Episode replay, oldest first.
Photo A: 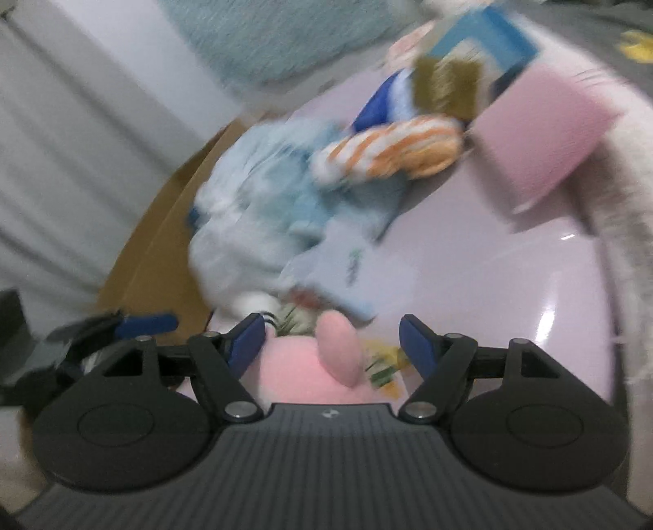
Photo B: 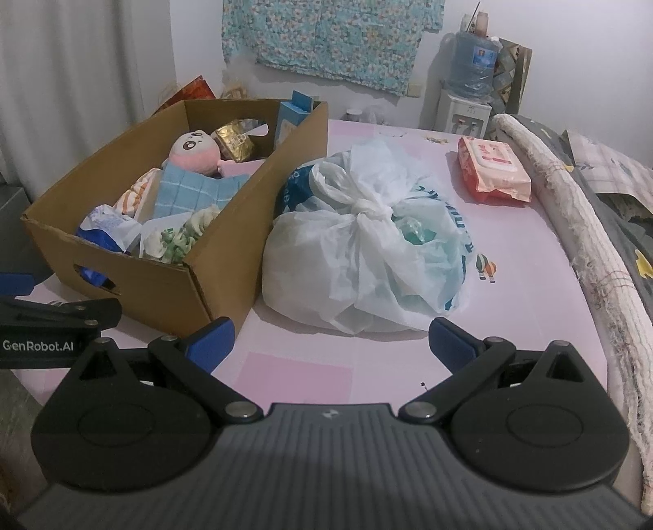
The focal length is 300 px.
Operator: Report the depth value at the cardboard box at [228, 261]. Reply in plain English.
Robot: The camera is 25.3 cm from the cardboard box at [228, 261].
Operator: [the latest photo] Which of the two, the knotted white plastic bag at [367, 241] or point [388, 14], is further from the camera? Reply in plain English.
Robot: Point [388, 14].
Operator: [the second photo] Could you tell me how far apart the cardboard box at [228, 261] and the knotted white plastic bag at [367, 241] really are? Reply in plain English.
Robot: roughly 12.3 cm
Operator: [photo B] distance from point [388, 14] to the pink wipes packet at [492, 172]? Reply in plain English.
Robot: The distance is about 156.1 cm.
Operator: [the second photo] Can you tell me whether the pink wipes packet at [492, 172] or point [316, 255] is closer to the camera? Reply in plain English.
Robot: Point [316, 255] is closer.
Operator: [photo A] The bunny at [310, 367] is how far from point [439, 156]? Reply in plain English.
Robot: Around 19.2 cm.
